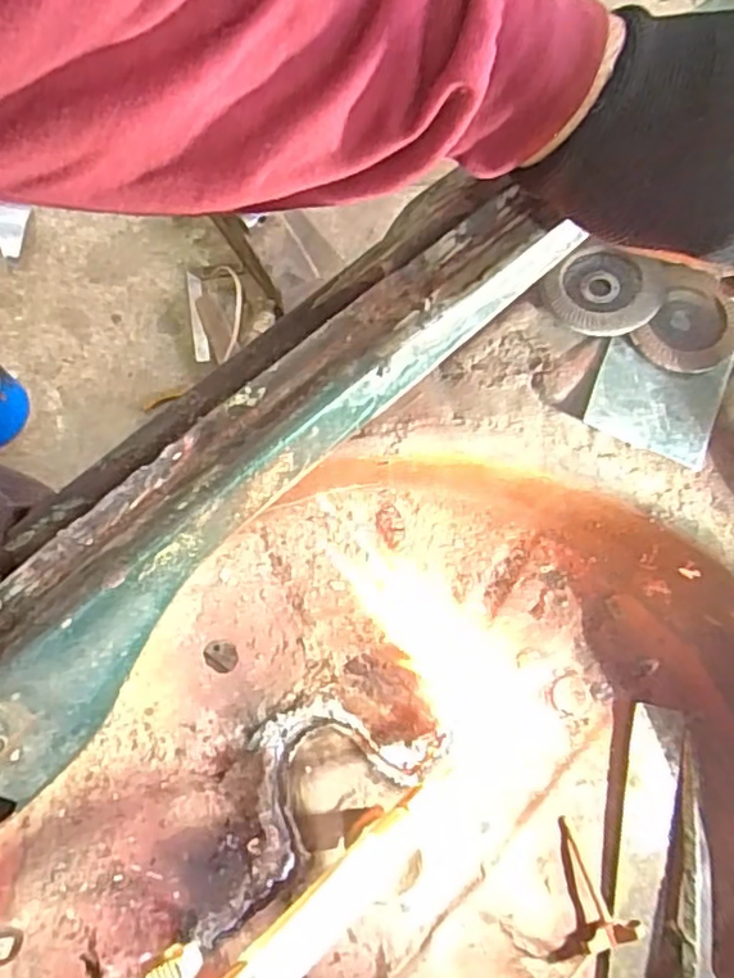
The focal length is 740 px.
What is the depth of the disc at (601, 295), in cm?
54.0
